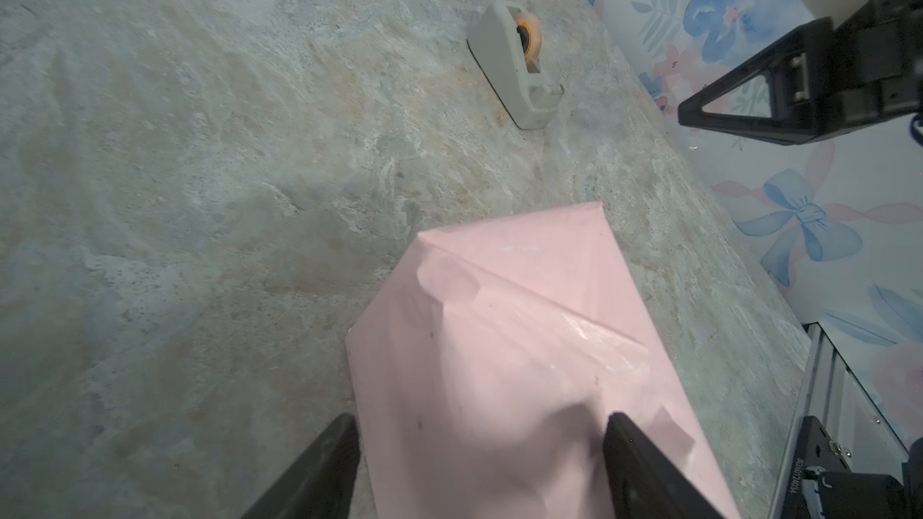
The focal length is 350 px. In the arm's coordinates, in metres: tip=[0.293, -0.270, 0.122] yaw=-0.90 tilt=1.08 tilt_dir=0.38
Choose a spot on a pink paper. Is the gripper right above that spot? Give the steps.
Pink paper: pixel (504, 341)
Where the gripper would land: (481, 432)
Offset right in the picture ≈ 0.001 m
Offset up in the picture ≈ 0.020 m
Picture right, in the arm's axes = (cos(yaw), sin(yaw)) = (cos(-0.90), sin(-0.90)) = (0.622, -0.783)
Picture up, in the arm's axes = (-sin(yaw), cos(yaw)) = (0.783, 0.622)
Move = offset right × picture right + offset up × picture up = 0.001 × (0.622, -0.783) + 0.020 × (0.783, 0.622) = (0.016, 0.012) m
Goal = tip + move = (0.293, -0.270) + (0.016, 0.012) = (0.309, -0.258) m
Length of the move = √(0.016² + 0.012²) = 0.02000 m
Lined up (within 0.02 m)? 0.02000 ≥ 0.02, so no
